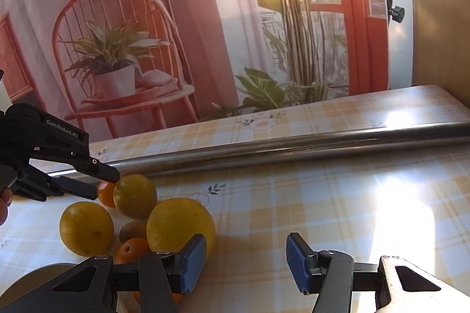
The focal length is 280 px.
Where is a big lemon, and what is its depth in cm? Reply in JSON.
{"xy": [176, 220], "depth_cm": 20.3}
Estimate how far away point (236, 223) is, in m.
0.256
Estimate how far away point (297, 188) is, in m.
0.277
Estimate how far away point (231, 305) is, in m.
0.192
